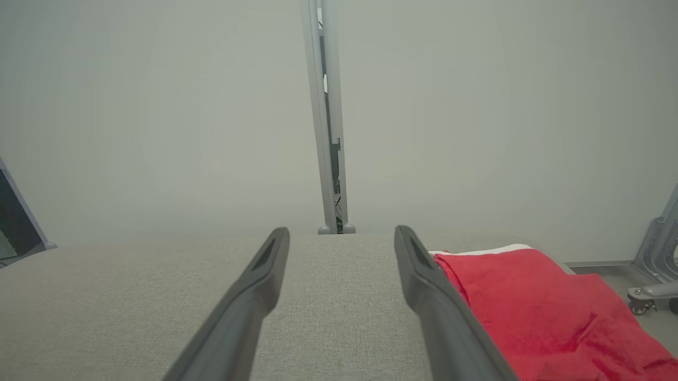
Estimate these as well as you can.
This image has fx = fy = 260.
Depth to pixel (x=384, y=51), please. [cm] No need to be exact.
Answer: Around 63 cm.
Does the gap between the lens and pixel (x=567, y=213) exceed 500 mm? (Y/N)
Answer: Y.
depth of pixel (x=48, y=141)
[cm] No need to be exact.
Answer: Somewhere near 74 cm.
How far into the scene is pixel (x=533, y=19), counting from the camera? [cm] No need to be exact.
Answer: 58 cm from the camera.
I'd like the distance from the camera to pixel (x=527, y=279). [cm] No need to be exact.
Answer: Depth: 26 cm.
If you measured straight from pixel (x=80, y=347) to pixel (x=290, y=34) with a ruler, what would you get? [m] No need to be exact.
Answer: Just about 0.70 m.
